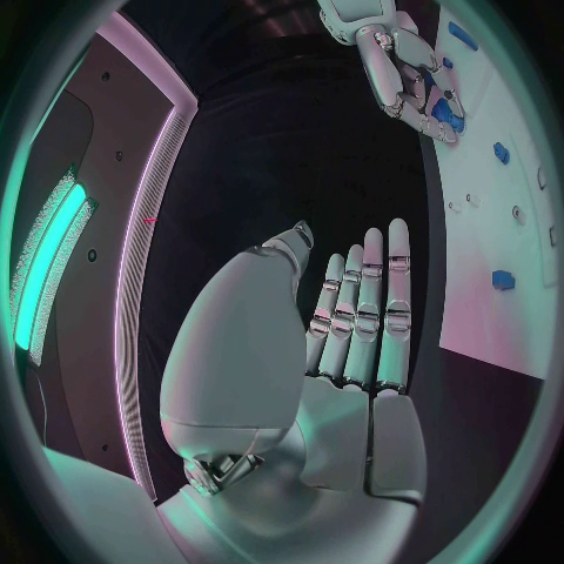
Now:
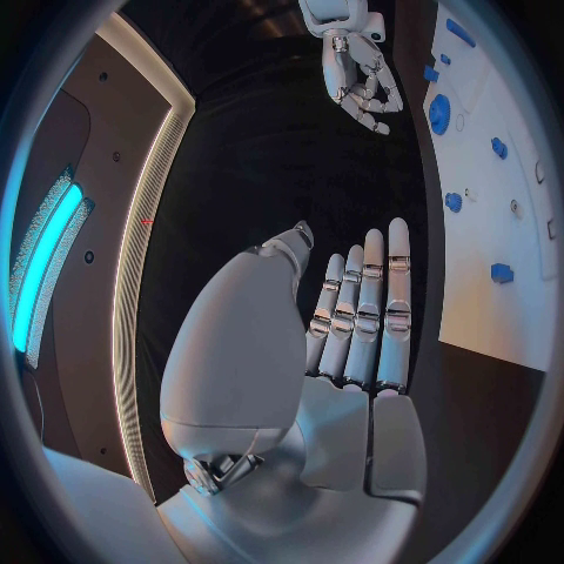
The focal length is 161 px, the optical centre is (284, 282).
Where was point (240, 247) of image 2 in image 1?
[241, 246]
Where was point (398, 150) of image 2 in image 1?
[400, 151]
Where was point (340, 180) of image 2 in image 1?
[341, 180]
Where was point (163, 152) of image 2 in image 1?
[166, 151]
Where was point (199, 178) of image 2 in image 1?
[201, 177]
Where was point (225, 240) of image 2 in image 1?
[227, 239]
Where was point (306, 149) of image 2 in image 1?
[307, 150]
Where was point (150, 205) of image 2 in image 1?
[153, 204]
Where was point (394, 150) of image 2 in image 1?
[395, 151]
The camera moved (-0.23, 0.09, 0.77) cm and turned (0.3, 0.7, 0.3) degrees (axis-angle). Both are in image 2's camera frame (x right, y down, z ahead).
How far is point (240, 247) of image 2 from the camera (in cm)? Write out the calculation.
In image 1: (241, 246)
Lens distortion: too large to triangulate
Depth ≈ 71.8 cm
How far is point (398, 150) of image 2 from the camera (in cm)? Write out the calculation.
In image 1: (400, 151)
Lens distortion: too large to triangulate
Depth ≈ 53.9 cm
